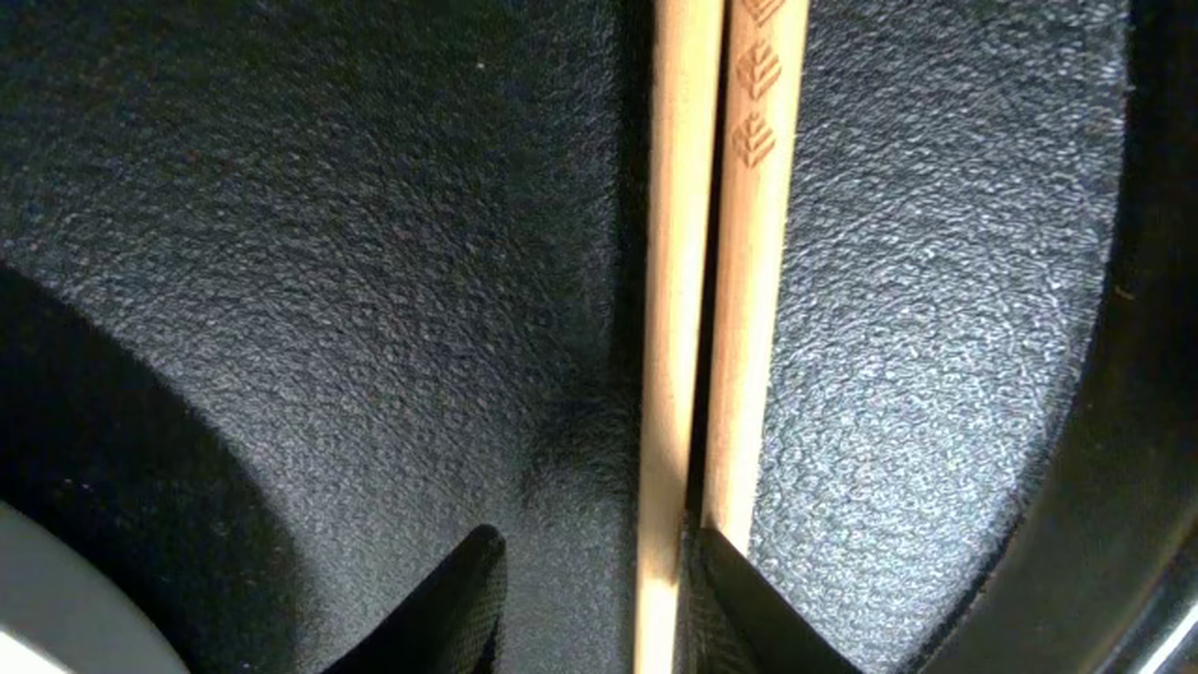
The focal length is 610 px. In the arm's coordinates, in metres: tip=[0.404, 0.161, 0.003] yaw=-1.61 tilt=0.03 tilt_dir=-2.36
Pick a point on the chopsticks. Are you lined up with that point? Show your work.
Chopsticks: at (721, 281)
Where the gripper would land: (591, 519)
Offset right in the image: about 0.016 m
Offset up in the image: about 0.046 m
Image right, in the arm's axes = (cos(yaw), sin(yaw)) = (cos(-1.61), sin(-1.61)) = (-0.039, -0.999)
Image up, in the arm's axes = (-sin(yaw), cos(yaw)) = (0.999, -0.039)
Move = offset right * image right + offset up * image up = 0.016 * (-0.039, -0.999) + 0.046 * (0.999, -0.039) = (0.045, -0.018) m
Target = tip + move = (0.404, 0.161) + (0.045, -0.018) = (0.449, 0.143) m
Length of the move = sqrt(0.045^2 + (-0.018)^2) = 0.048 m
Lined up (within 0.02 m)? 0.048 >= 0.02, so no
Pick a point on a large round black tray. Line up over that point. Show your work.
Large round black tray: at (339, 246)
Where the gripper would land: (591, 519)
Offset right in the image: about -0.034 m
Offset up in the image: about 0.049 m
Image right, in the arm's axes = (cos(yaw), sin(yaw)) = (cos(-1.61), sin(-1.61)) = (-0.039, -0.999)
Image up, in the arm's axes = (-sin(yaw), cos(yaw)) = (0.999, -0.039)
Move = offset right * image right + offset up * image up = -0.034 * (-0.039, -0.999) + 0.049 * (0.999, -0.039) = (0.050, 0.032) m
Target = tip + move = (0.404, 0.161) + (0.050, 0.032) = (0.454, 0.193) m
Length of the move = sqrt(0.050^2 + 0.032^2) = 0.059 m
Lined up already (within 0.02 m)? 0.059 >= 0.02, so no
